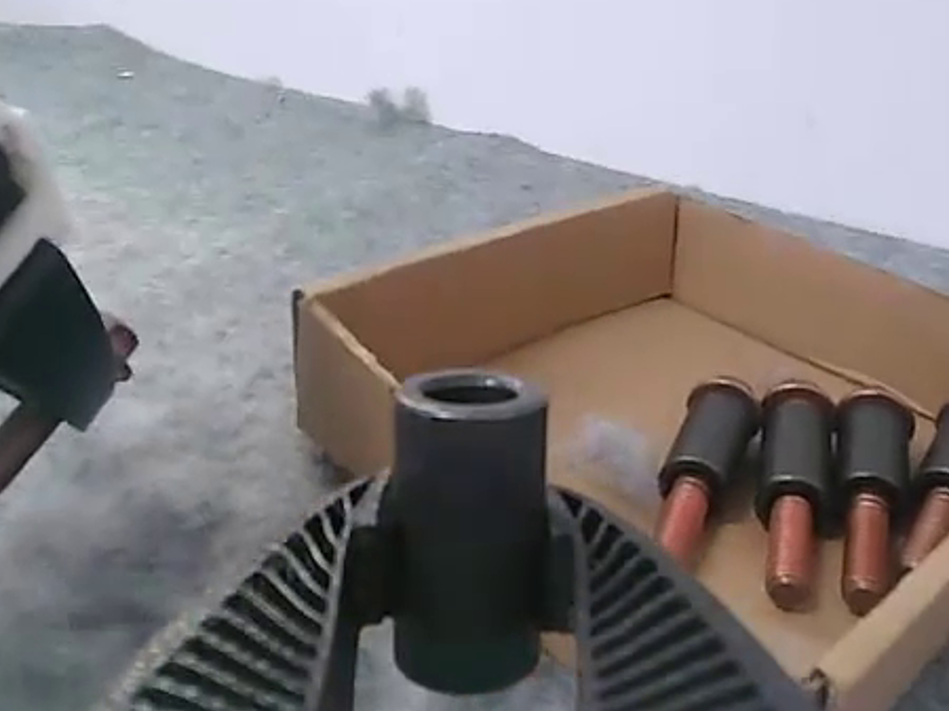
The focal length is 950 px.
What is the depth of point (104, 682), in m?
0.177
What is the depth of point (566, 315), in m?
0.302
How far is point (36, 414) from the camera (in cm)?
18.6
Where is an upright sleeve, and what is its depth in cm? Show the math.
Location: (467, 465)
Endpoints: (463, 370), (463, 693)
Size in the image = 693 - 370 = 323 px
Real size ≈ 3.8 cm
Depth = focal length · real size / size in the image = 950 · 3.8 / 323 = 11.2 cm
